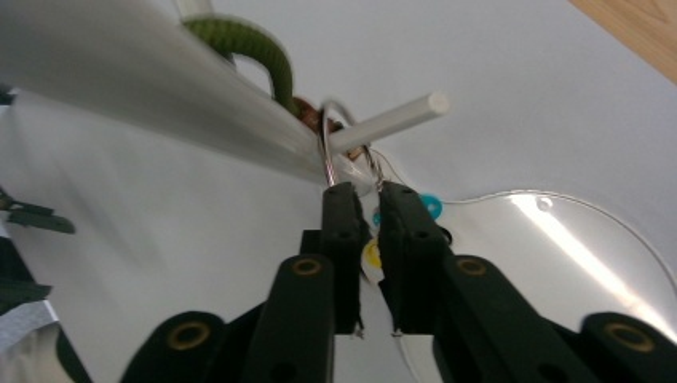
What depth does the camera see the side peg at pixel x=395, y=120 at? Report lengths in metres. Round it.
0.11
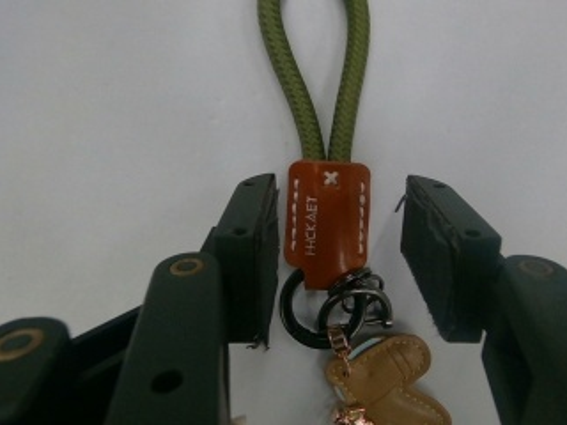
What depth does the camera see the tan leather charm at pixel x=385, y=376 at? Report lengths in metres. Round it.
0.13
